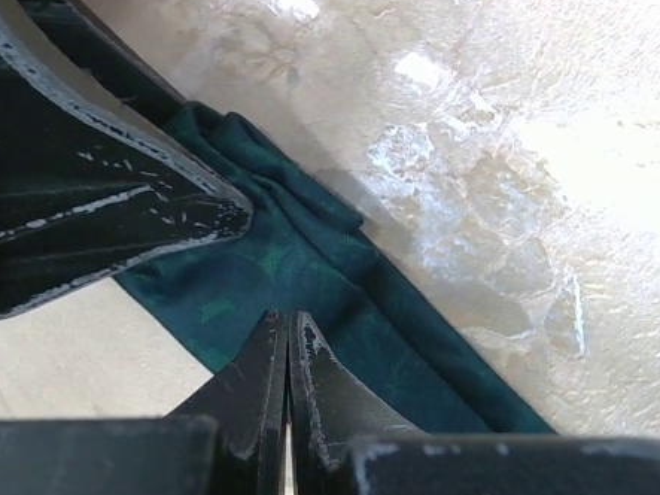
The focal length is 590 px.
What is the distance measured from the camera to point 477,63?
0.175m

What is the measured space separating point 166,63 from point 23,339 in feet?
0.423

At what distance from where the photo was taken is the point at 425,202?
0.183m

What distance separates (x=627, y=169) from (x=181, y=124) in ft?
0.412

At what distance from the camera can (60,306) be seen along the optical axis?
22.9 cm

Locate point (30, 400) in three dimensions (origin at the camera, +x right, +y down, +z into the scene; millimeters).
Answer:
(-126, 64, 237)

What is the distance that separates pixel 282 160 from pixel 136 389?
10.8 centimetres

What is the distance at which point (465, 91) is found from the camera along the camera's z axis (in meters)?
0.177

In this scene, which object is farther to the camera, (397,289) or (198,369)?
(198,369)

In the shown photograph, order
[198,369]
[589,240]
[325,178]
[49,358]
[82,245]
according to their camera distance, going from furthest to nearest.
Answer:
1. [49,358]
2. [198,369]
3. [325,178]
4. [589,240]
5. [82,245]

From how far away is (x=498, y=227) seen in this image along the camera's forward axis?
0.581ft

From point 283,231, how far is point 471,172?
0.060 m

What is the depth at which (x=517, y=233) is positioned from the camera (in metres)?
0.176

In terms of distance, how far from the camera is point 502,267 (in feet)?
0.583

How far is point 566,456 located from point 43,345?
24.0 centimetres

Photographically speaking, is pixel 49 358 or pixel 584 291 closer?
pixel 584 291

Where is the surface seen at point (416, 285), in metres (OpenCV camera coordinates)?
(0.027, 0.012, 0.186)

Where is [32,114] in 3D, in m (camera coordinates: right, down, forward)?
(-0.060, -0.027, 0.115)

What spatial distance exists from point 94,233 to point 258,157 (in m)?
0.057

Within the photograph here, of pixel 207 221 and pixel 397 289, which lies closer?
pixel 207 221

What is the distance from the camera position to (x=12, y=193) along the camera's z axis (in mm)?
126

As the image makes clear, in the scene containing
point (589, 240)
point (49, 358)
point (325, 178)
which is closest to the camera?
point (589, 240)

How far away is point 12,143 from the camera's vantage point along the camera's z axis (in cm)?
11.8
